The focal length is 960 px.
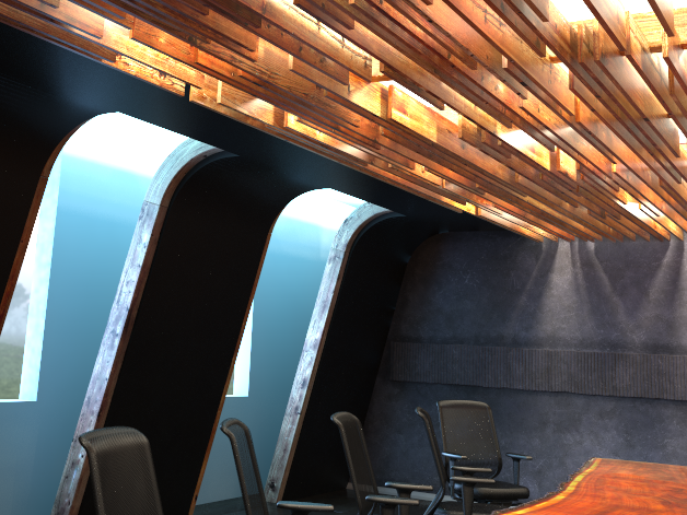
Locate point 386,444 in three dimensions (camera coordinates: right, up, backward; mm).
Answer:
(491, -2176, -11902)

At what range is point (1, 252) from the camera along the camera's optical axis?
6.28 meters

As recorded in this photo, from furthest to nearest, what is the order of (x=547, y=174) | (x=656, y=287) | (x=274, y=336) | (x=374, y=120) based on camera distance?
(x=274, y=336), (x=656, y=287), (x=547, y=174), (x=374, y=120)

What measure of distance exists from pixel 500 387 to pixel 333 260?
2.45 meters

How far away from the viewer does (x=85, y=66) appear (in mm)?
5104

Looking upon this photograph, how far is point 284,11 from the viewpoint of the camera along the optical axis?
4010 millimetres

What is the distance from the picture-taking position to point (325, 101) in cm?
538

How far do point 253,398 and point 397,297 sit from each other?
2194 mm

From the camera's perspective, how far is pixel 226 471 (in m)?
10.6

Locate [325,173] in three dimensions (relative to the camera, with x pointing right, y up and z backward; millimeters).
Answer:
(-150, 705, -8046)

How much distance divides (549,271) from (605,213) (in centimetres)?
236

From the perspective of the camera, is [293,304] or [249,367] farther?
[293,304]

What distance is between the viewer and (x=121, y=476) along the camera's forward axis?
3950 mm

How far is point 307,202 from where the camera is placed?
40.3ft

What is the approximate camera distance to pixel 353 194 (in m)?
9.07

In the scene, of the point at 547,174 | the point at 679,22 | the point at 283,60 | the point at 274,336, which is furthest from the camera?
the point at 274,336

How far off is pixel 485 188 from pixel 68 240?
11.9ft

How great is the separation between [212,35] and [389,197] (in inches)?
203

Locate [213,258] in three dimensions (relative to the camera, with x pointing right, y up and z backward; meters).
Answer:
(-1.13, -0.01, -8.41)

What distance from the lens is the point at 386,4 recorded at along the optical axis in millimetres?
3777

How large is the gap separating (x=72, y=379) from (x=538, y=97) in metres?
5.18

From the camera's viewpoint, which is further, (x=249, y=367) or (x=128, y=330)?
(x=249, y=367)

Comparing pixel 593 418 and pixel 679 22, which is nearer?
pixel 679 22
